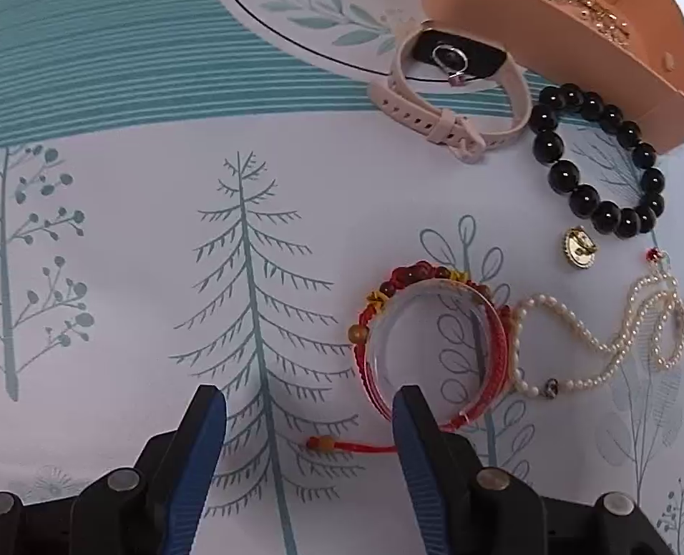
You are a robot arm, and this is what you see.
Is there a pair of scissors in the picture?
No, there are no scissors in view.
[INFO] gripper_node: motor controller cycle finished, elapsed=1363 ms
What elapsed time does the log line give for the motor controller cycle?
1363 ms
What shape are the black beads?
Round, like small balls
From the camera, how far is the pink watch at [436, 111], in cm? Return JSON.
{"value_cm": 18.6}
does the camera sit more than 50 cm from the gold pendant at [579, 249]
Return JSON.
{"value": false}
what is distance between the gold pendant at [579, 249] and pixel [640, 366]
Report lengths in cm. Return JSON.
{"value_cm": 8.2}
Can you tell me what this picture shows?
A two-fingered gripper is over a patterned white and teal surface with a watch, bracelets, a string of pearl-like beads and other jewellery laid out on it.
